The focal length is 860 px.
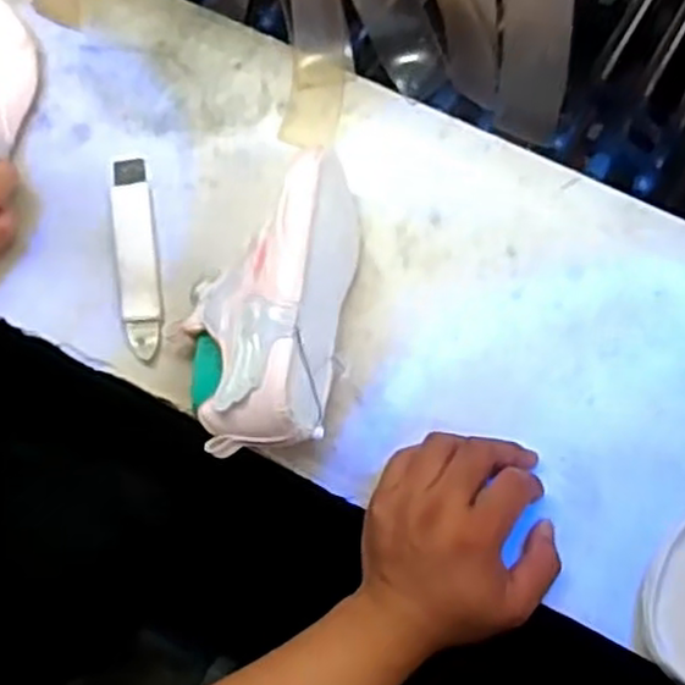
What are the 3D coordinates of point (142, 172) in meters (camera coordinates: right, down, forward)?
(-0.141, -0.120, 0.702)

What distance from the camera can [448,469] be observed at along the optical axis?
0.51 m

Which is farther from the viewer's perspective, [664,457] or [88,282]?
[88,282]

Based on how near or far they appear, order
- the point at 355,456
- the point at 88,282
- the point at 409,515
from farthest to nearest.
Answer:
the point at 88,282 > the point at 355,456 > the point at 409,515

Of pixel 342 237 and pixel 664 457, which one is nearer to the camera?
pixel 664 457

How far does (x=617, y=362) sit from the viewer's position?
565mm

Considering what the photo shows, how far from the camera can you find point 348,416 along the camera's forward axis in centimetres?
58.2

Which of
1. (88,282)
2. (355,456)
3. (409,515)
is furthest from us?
(88,282)

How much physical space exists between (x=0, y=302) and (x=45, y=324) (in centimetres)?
4.0

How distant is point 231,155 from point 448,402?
260mm

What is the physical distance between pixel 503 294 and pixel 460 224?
66 mm

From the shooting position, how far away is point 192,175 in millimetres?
696

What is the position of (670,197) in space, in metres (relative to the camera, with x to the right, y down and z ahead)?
(0.392, -0.171, 1.005)

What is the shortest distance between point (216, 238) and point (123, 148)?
106mm

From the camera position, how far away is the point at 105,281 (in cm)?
65.8

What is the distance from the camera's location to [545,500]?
1.747 ft

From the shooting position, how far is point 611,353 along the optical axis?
568 millimetres

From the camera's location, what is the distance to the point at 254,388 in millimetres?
537

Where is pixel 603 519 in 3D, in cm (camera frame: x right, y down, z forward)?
(16.6, 11.3, 52.0)

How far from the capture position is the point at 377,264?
631 mm

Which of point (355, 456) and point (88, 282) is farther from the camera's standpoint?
point (88, 282)

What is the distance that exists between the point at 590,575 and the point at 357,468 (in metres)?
0.17

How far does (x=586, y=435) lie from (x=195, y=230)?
0.32 meters
